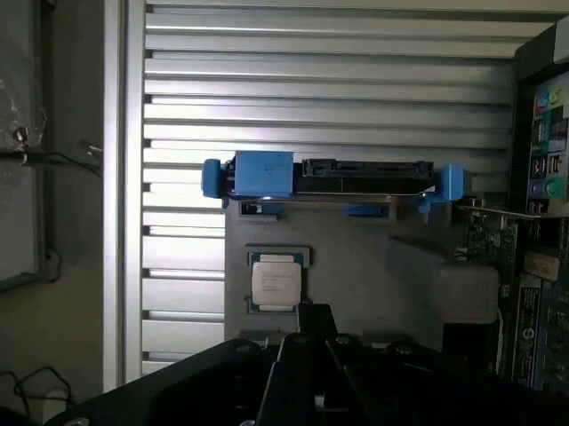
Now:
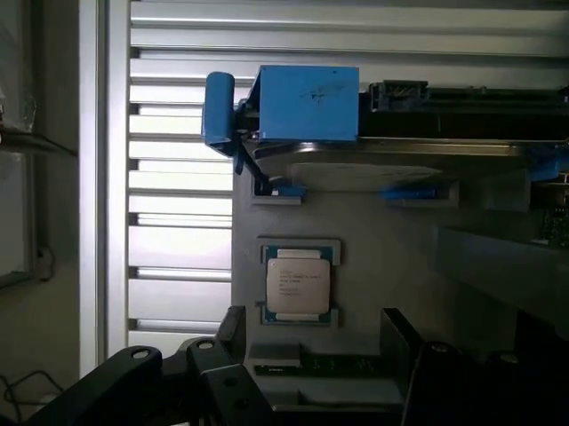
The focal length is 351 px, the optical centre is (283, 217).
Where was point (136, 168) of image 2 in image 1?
[149, 189]
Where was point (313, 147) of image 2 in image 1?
[268, 197]
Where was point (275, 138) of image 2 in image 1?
[243, 195]
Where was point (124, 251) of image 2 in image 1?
[139, 256]
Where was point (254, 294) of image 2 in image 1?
[242, 290]
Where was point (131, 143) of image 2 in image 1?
[145, 170]
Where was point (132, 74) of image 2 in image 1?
[146, 115]
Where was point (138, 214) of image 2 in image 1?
[150, 226]
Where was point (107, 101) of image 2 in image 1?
[125, 137]
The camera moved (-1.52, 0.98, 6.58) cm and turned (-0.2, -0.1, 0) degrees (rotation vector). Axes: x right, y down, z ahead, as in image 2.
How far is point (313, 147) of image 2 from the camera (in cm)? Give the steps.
Match in image 1: (268, 197)
Lens distortion: small
Without the rotation = (268, 197) rotated by (0.2, 0.1, 0) degrees = (269, 196)
Parallax in y = 196 - 147 = 49 px
Pixels from centre = 196 - 217 = -21 px
Depth = (focal length · move down - pixels from centre · move ahead) / parallax = (351 · 0.98 - (-21) · 6.58) / 49 = (343.98 - (-138.18)) / 49 = 482.16 / 49 = 9.8 cm
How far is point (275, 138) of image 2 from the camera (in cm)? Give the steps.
Match in image 1: (243, 195)
Lens distortion: small
Without the rotation = (243, 195) rotated by (0.2, 0.1, 0) degrees = (244, 194)
Parallax in y = 194 - 138 = 56 px
Pixels from centre = 194 - 217 = -23 px
Depth = (focal length · move down - pixels from centre · move ahead) / parallax = (351 · 0.98 - (-23) · 6.58) / 56 = (343.98 - (-151.34)) / 56 = 495.32 / 56 = 8.8 cm
